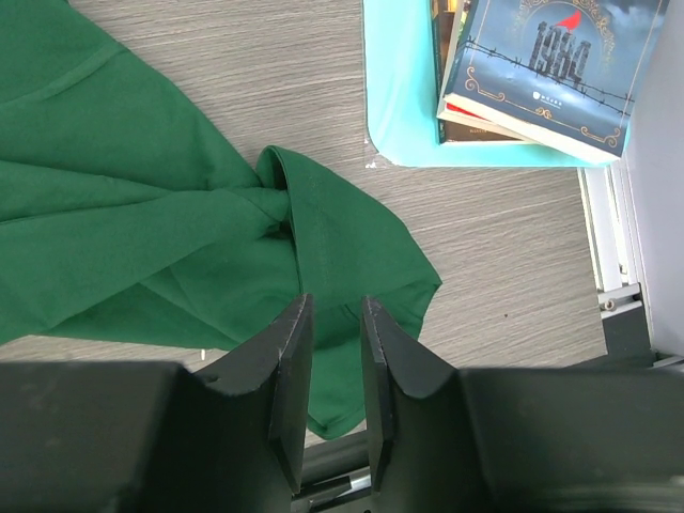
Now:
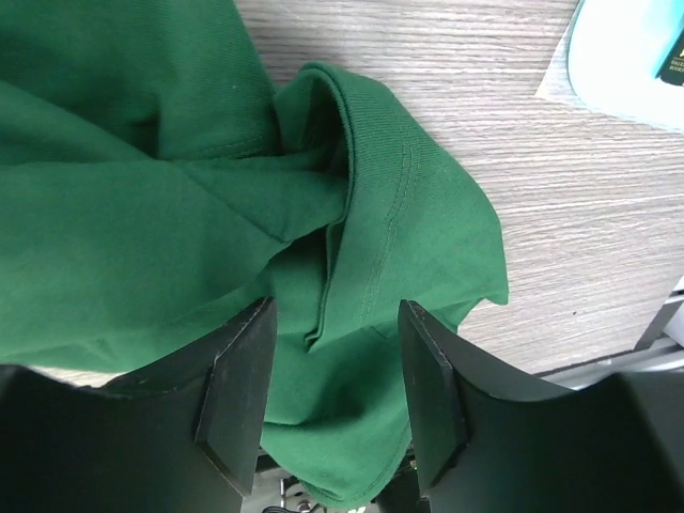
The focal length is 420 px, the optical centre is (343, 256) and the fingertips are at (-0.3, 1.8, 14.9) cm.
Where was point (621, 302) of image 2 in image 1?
[548, 302]
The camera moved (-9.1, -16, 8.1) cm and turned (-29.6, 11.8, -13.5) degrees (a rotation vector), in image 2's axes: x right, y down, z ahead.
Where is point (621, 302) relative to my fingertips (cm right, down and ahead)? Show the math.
Same point in image 1: (548, 302)
Lens distortion: small
Without the rotation = (548, 302) rotated by (29.6, -11.8, 13.5) degrees = (466, 119)
Shift in y = 119 - 302 = -183 px
Pixels from centre = 119 - 256 = -137 px
Depth = (focal length * move down - pixels from centre * move ahead) / shift = (420 * (-16) - (-137) * 8.1) / (-183) = (-6720 - (-1109.7)) / (-183) = -5610.3 / (-183) = 30.7 cm
Right of the camera ≈ 20.6 cm
Down from the camera ≈ 3.5 cm
Offset = (right, down, depth) - fingertips = (20.6, 3.5, 30.7) - (-0.3, 1.8, 14.9) = (20.9, 1.7, 15.8) cm
Is that point where the fingertips would close? no
